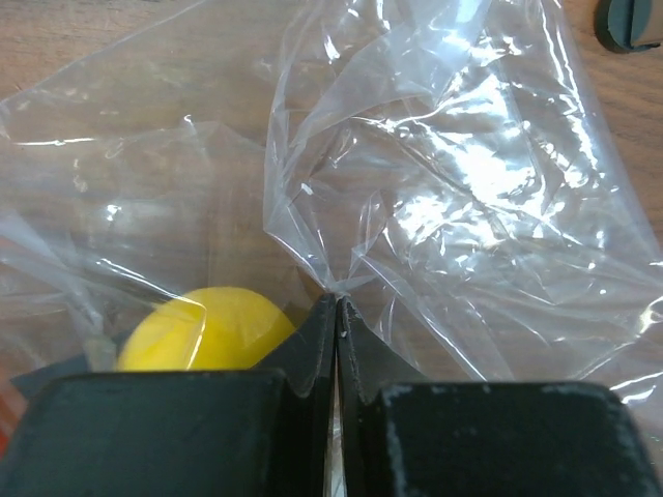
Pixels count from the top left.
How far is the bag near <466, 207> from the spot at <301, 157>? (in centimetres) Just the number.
6.3

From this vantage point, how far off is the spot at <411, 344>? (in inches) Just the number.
6.5

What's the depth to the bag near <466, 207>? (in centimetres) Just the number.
15.0

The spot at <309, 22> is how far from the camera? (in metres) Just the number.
0.132

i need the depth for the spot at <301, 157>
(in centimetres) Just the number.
14.7

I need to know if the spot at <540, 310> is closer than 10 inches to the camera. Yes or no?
Yes

